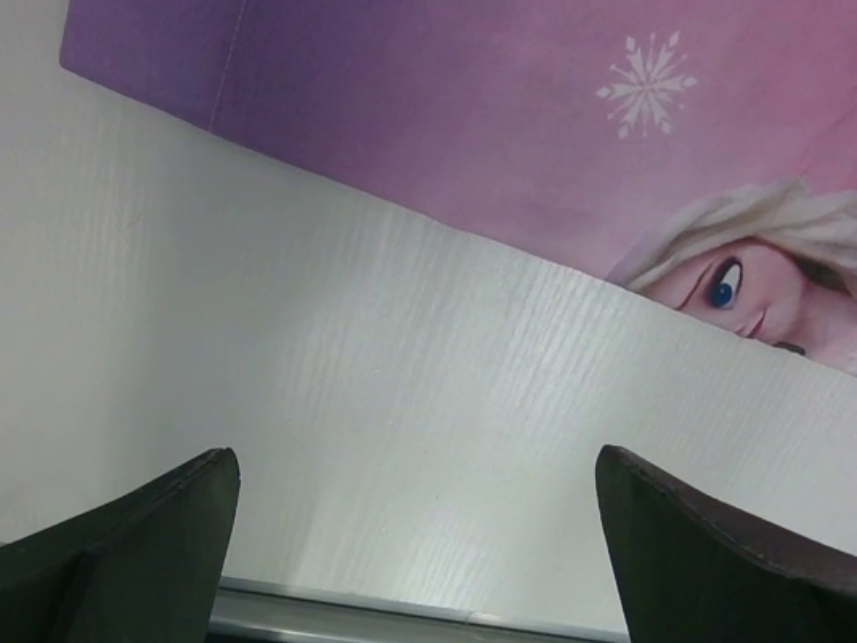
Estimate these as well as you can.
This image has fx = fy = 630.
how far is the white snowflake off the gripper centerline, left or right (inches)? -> Right 3.2 inches
